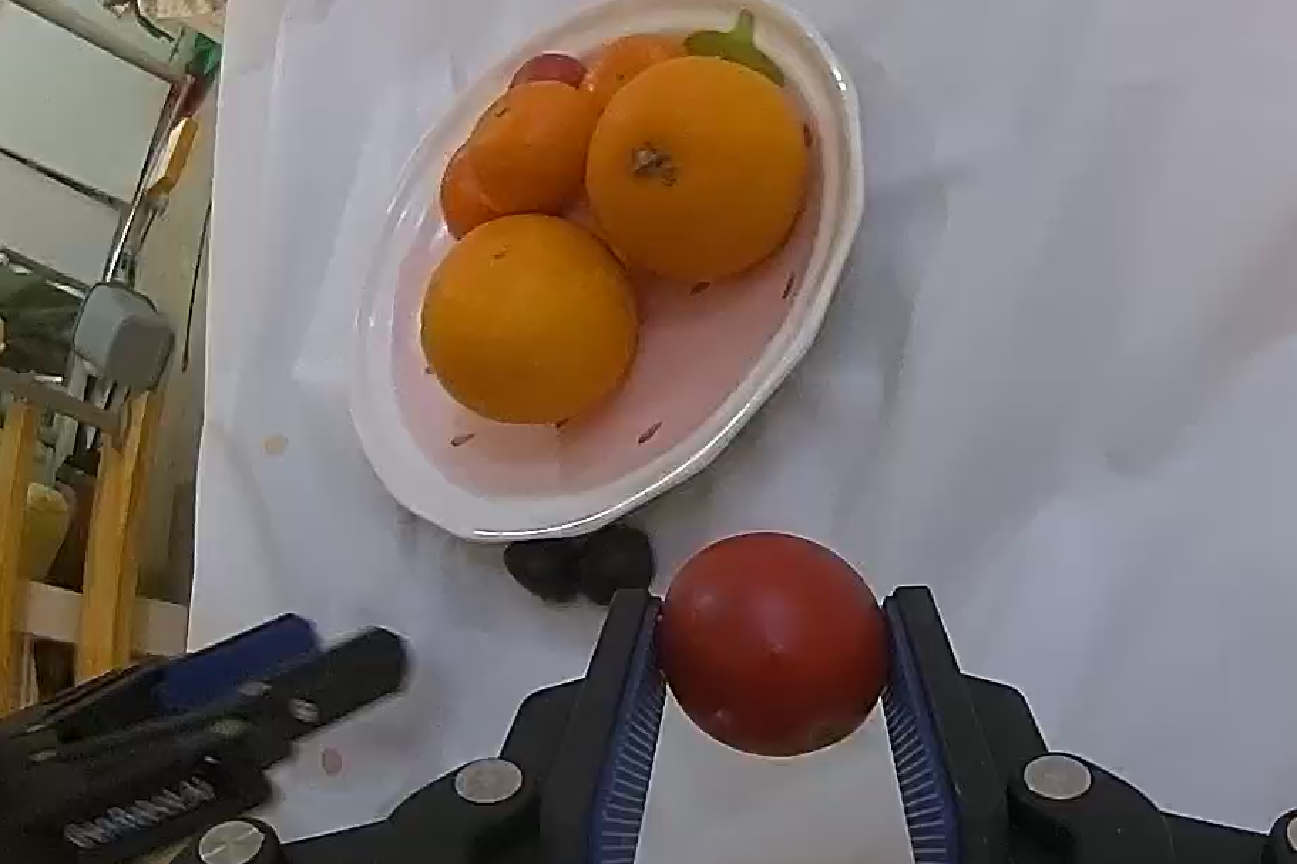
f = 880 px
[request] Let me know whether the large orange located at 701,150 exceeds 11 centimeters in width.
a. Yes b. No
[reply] b.
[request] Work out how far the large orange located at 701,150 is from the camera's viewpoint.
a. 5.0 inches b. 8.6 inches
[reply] b.
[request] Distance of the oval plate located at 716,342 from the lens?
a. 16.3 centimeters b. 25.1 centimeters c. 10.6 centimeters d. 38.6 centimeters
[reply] b.
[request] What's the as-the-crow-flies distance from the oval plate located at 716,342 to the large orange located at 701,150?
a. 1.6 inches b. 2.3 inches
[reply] b.
